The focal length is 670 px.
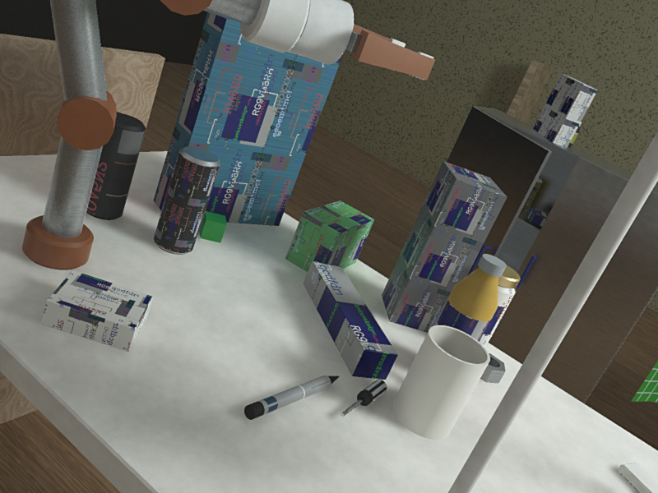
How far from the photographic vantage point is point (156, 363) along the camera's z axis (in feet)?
2.170

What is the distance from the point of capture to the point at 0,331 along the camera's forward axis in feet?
2.033

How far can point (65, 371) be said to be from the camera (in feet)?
1.981

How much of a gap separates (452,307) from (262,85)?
405mm

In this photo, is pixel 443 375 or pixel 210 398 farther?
pixel 443 375

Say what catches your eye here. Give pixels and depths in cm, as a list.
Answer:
- box (442,246): 88.4 cm
- can (186,200): 83.9 cm

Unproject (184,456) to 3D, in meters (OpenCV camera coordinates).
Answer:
(-0.121, 0.177, 0.565)

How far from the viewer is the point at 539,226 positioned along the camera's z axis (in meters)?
2.310

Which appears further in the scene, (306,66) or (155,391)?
(306,66)

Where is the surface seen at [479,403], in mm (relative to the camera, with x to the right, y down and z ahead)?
(184, 192, 821)

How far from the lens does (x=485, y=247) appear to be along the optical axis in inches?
85.11

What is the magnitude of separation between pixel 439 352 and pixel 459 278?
23.9 centimetres

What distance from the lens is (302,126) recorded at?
100.8 cm

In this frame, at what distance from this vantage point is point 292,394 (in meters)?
0.674

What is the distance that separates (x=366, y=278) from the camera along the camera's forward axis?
1028 millimetres

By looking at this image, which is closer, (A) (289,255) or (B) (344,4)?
(B) (344,4)

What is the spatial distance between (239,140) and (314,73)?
0.145 meters

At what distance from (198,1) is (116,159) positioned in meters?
0.306
